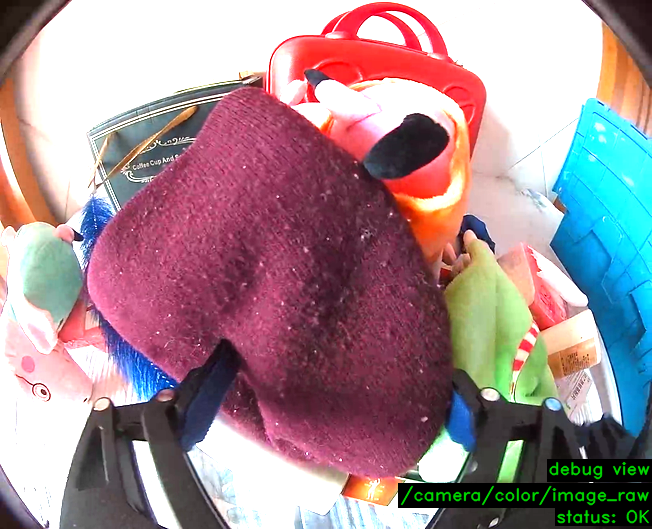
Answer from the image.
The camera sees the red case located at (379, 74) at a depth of 7.8 inches.
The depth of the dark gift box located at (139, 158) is 10.0 inches.
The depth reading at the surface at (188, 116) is 8.9 inches.
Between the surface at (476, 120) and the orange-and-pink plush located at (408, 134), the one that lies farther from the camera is the surface at (476, 120).
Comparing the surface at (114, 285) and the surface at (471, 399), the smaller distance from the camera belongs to the surface at (471, 399).
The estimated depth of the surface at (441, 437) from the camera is 3.0 inches.
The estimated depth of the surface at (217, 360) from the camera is 3.4 inches.
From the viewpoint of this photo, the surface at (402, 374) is 2.9 inches away.
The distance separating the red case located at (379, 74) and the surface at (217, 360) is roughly 11.4 inches.
